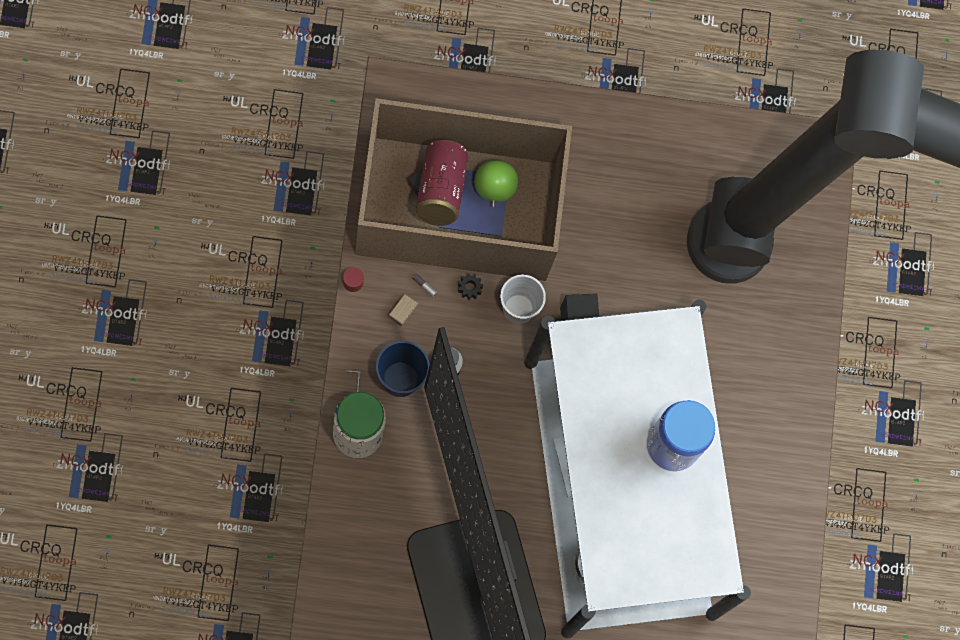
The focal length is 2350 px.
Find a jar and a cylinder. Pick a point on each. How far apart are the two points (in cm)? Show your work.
Jar: at (359, 424), depth ≈ 343.2 cm
Cylinder: at (353, 279), depth ≈ 361.0 cm
Offset in the image plane ≈ 21.6 cm
Depth offset = 361.0 - 343.2 = 17.8 cm
Distance = √(offset in the image plane² + depth offset²) = √(21.6² + 17.8²) = 28.0 cm
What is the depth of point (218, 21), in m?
4.547
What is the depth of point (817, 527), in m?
3.602
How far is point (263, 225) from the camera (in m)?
4.456
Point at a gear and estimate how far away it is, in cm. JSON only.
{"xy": [470, 292], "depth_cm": 363.1}
